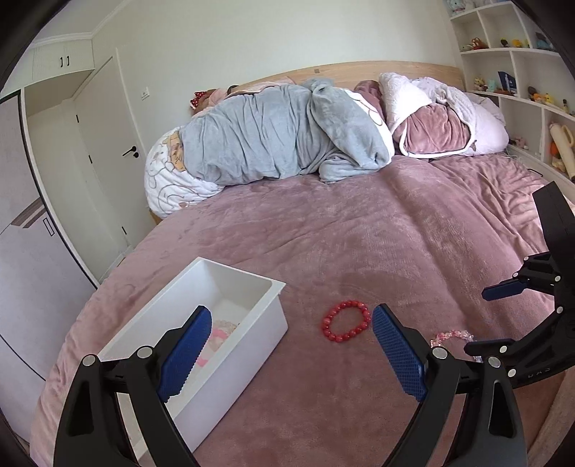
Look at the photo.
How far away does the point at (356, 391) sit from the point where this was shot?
206 mm
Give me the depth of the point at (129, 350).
242 mm
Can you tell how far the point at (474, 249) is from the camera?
276 mm
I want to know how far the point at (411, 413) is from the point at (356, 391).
73 mm
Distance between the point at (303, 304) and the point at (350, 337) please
97 mm
